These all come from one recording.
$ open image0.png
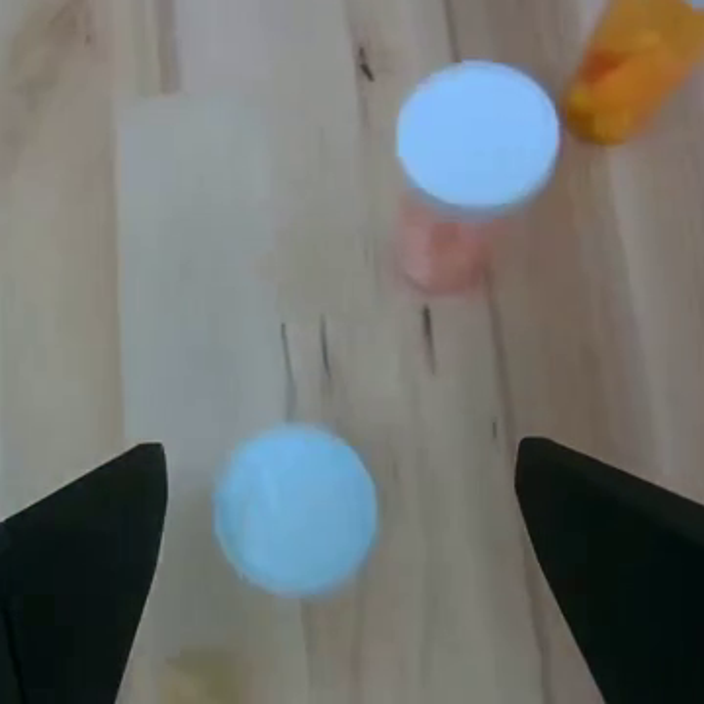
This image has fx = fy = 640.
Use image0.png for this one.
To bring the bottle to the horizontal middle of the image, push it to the left.
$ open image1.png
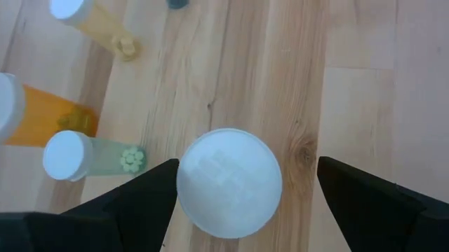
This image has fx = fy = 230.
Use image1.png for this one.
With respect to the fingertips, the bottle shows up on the left side of the frame.
